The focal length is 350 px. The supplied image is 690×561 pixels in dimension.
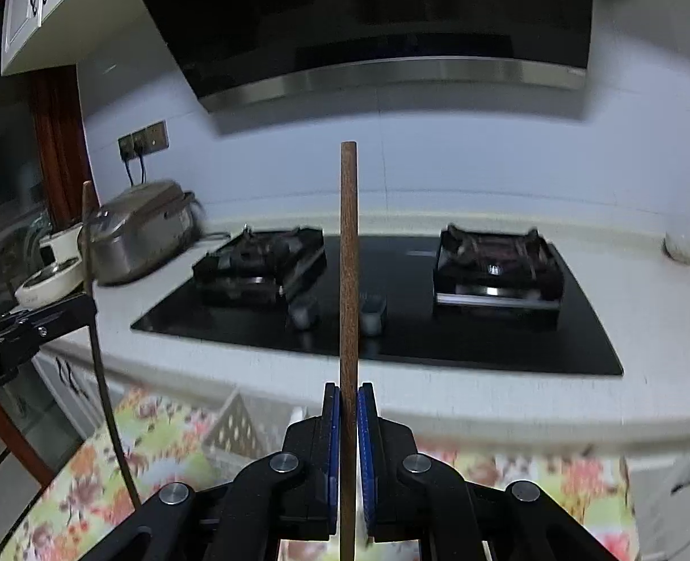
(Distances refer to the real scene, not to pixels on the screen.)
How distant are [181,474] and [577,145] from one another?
1.01 metres

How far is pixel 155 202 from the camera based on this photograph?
80.1cm

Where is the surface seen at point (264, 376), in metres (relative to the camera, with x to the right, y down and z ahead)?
(-0.101, 0.119, 0.420)

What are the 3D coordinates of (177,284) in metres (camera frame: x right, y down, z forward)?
(-0.381, 0.003, 0.732)

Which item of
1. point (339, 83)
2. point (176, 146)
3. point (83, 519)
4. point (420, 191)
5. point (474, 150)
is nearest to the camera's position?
point (83, 519)

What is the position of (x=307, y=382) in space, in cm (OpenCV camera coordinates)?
(-4.4, 12.2, 40.2)

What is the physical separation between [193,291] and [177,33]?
0.61 meters

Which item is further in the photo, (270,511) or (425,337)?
(425,337)

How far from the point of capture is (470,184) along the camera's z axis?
2.587 feet

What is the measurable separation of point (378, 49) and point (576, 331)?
2.051 feet

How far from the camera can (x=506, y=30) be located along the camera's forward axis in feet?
1.60

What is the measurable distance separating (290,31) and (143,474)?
0.84 meters

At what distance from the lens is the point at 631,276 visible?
0.55 meters

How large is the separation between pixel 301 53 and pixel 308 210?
43.5 cm

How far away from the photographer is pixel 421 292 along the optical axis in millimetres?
563

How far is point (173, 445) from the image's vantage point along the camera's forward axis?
1.416ft

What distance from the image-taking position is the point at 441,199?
0.83 meters

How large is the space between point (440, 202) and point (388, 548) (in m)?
0.75

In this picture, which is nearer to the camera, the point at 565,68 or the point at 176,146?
the point at 565,68

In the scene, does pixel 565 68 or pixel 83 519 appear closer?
pixel 83 519

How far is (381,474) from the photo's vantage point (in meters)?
0.07

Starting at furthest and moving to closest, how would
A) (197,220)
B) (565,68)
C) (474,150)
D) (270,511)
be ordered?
(197,220) → (474,150) → (565,68) → (270,511)

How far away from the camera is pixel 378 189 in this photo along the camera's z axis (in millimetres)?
864
